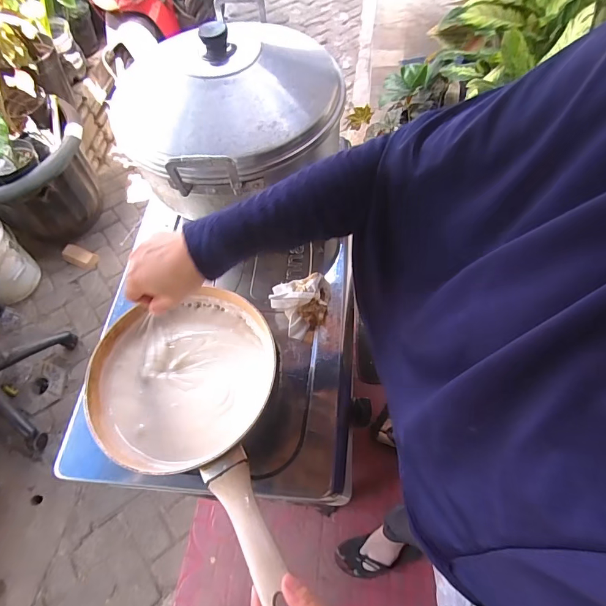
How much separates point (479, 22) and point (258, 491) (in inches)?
46.95

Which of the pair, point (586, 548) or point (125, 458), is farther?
point (125, 458)

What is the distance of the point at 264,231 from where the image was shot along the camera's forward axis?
1.220ft

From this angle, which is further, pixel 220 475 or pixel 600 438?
pixel 220 475

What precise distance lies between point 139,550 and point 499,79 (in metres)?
1.717

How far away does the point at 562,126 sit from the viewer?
206 millimetres

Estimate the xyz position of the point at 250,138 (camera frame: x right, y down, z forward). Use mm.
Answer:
(-70, -221, 519)

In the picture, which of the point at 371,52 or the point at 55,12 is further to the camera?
the point at 371,52

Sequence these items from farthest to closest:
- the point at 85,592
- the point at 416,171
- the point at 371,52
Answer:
1. the point at 371,52
2. the point at 85,592
3. the point at 416,171

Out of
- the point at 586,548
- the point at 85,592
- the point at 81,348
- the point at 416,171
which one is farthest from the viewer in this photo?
the point at 81,348

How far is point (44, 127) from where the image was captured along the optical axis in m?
1.540

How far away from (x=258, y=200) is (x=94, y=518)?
132.3cm

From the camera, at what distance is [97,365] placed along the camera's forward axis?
49.6 cm

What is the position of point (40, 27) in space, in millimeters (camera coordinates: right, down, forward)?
(-1153, -1209, 1701)

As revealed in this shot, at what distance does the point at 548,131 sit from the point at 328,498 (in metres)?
0.456

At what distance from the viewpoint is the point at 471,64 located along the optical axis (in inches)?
47.64

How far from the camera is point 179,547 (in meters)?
1.195

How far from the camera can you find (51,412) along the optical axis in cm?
137.5

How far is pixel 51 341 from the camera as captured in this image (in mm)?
1414

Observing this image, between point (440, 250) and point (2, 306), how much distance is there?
179.8cm

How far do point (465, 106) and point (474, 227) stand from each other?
0.092 metres

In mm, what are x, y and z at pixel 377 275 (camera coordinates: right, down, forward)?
(79, -30, 413)

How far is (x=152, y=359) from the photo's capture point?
51.5cm
